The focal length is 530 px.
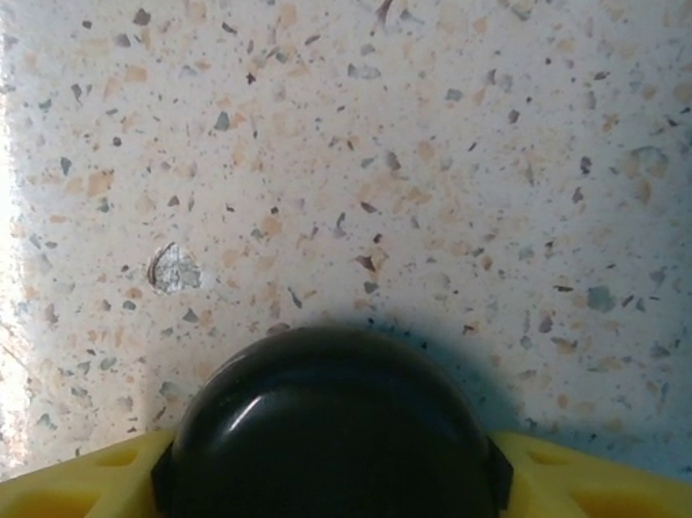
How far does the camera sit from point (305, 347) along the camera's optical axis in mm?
77

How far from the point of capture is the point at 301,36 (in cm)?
8.2

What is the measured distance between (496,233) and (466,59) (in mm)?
28

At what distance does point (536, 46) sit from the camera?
83mm

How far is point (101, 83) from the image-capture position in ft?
0.269

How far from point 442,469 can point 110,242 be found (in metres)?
0.063

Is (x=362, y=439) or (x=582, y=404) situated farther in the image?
(x=582, y=404)

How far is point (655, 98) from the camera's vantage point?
0.279 feet

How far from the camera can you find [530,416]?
9.4 cm

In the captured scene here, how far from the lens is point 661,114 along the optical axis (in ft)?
0.280

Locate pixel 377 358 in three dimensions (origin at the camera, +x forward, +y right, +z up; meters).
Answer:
(0.077, 0.004, -0.014)

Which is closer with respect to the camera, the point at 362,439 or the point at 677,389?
the point at 362,439

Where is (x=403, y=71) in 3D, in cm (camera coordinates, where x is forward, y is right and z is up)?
(8.3, 0.9, 2.9)

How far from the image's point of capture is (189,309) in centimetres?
8.9

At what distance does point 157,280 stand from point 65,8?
0.045 m

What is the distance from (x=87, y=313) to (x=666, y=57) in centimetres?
10.2

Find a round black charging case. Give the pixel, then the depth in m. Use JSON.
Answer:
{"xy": [332, 458], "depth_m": 0.074}
